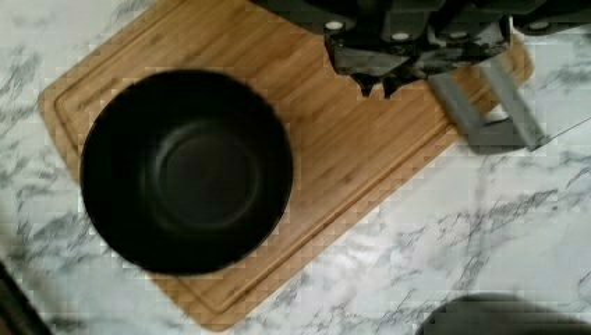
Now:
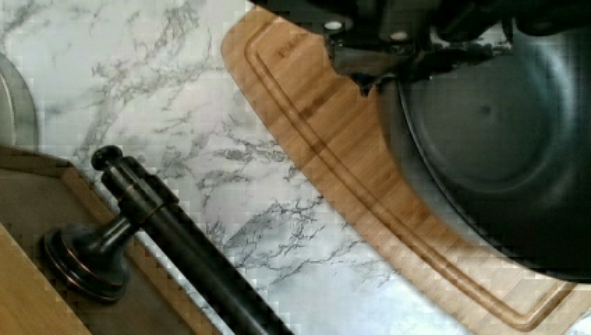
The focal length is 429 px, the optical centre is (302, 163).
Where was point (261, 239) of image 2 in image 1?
[56, 236]
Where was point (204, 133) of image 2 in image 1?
[26, 156]
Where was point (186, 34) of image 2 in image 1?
[24, 84]
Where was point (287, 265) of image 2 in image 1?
[73, 256]
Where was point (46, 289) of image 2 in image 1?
out of view
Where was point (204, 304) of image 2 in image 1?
hidden
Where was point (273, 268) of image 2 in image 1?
[62, 257]
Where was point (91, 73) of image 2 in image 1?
out of view
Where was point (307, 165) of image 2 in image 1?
hidden
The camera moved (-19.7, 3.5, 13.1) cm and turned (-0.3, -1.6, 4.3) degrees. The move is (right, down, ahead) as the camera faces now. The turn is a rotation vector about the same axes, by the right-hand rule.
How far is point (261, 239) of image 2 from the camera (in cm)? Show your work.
In image 1: (56, 236)
Lens distortion: small
With the camera's turn undone = (56, 236) rotated by (0.3, 1.6, -4.3) degrees = (78, 250)
Parallax in x = 78 - 261 = -183 px
Pixels from centre = 78 - 302 = -224 px
Depth = (focal length × move right - pixels from centre × move ahead) / parallax = (429 × (-19.7) - (-224) × 13.1) / (-183) = (-8451.3 - (-2934.4)) / (-183) = -5516.9 / (-183) = 30.1 cm
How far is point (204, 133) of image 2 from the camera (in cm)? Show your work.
In image 1: (26, 156)
Lens distortion: small
With the camera's turn undone = (26, 156) rotated by (0.3, 1.6, -4.3) degrees = (43, 174)
Parallax in x = 43 - 204 = -161 px
Pixels from centre = 43 - 302 = -259 px
Depth = (focal length × move right - pixels from centre × move ahead) / parallax = (429 × (-19.7) - (-259) × 13.1) / (-161) = (-8451.3 - (-3392.9)) / (-161) = -5058.4 / (-161) = 31.4 cm
